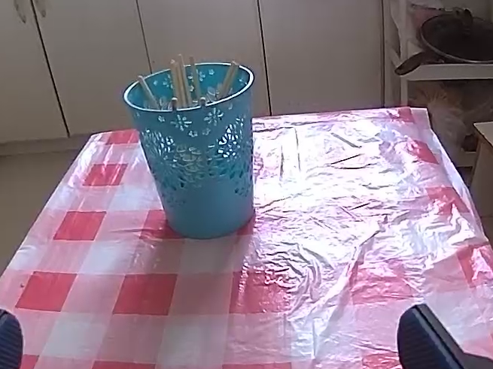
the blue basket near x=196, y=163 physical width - 114 mm
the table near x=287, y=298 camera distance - 407 mm
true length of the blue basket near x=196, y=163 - 200 mm
